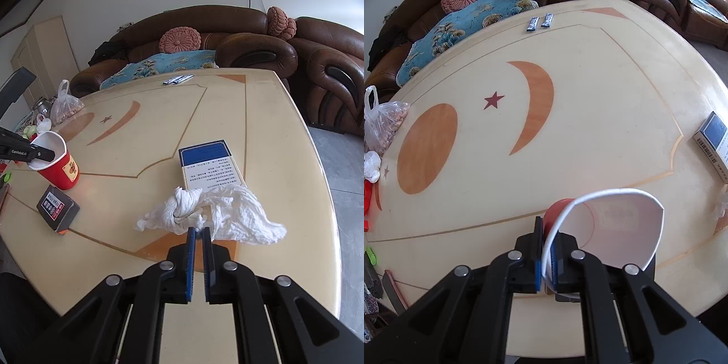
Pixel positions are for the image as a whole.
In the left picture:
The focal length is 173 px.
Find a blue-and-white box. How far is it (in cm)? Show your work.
Location: (211, 165)
Endpoints: (182, 173), (235, 162)
Size in the image = sqrt((235 - 182)**2 + (173 - 162)**2) = 54 px
Real size ~ 5.9 cm
Depth = focal length * real size / size in the image = 173 * 5.9 / 54 = 18.9 cm
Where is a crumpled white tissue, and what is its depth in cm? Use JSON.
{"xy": [216, 212], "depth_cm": 12.6}
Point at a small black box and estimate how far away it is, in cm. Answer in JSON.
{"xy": [58, 208], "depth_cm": 17.8}
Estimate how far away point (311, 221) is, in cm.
15.2
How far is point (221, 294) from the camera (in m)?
0.061
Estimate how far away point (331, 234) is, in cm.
13.8
